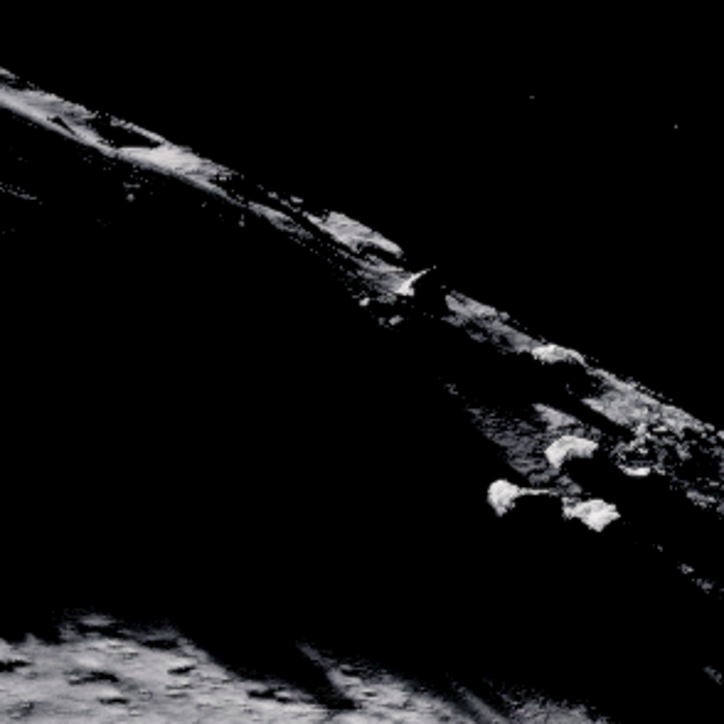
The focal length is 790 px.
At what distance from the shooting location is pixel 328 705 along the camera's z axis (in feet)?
57.0

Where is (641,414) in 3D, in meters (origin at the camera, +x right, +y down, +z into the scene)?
(17.17, 3.73, 49.96)

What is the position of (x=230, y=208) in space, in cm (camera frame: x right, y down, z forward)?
(-812, -878, 4957)

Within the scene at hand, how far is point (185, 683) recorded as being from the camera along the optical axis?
1551 cm

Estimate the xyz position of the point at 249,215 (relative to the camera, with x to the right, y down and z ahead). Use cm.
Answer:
(-725, -872, 5183)

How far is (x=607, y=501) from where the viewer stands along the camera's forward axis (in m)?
39.7

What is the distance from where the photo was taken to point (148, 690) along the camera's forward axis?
1468 cm

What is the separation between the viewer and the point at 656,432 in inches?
1880

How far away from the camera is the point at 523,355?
53.7 m

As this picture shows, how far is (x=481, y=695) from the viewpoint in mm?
22025

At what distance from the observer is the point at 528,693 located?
23.7 meters

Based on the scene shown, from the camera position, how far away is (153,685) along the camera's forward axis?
14.9m
